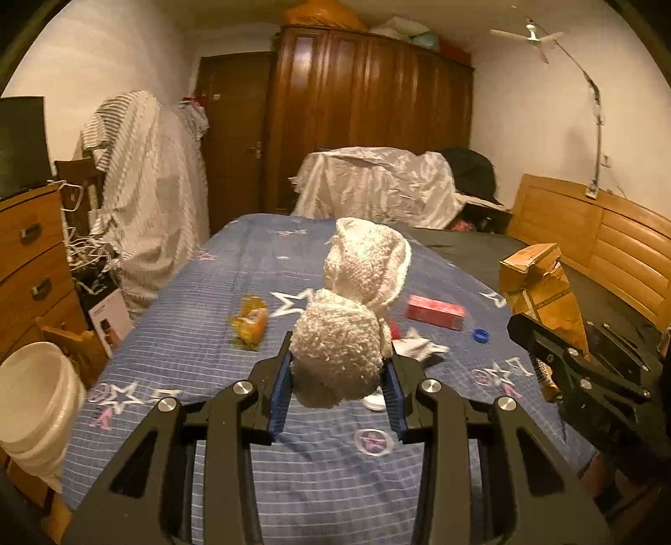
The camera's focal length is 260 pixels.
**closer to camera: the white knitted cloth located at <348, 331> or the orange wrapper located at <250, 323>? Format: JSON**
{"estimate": "white knitted cloth"}

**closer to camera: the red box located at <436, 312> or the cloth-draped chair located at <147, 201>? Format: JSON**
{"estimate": "red box"}

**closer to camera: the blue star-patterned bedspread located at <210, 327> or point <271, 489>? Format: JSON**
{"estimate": "point <271, 489>"}

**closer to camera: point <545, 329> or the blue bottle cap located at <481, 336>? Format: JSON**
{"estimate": "point <545, 329>"}

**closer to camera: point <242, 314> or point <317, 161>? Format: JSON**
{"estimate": "point <242, 314>"}

